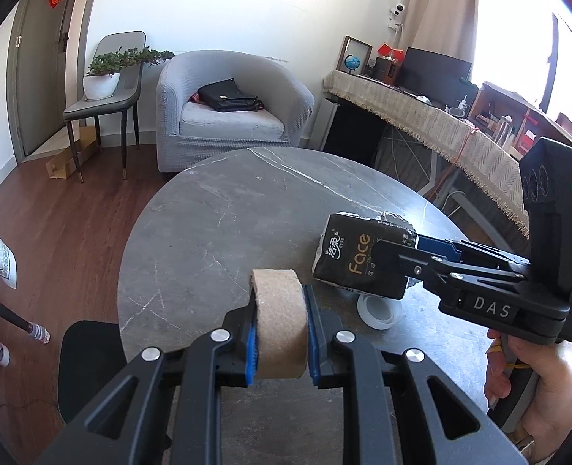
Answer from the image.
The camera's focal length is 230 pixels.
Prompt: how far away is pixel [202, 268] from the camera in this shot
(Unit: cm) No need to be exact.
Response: Approximately 17 cm.

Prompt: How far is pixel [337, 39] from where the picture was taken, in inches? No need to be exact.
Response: 47 in.

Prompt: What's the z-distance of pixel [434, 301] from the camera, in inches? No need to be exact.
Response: 8 in, roughly.

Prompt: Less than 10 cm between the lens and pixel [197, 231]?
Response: no

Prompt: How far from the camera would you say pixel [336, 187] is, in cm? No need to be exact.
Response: It's 32 cm away.

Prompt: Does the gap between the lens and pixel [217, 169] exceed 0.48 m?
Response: no

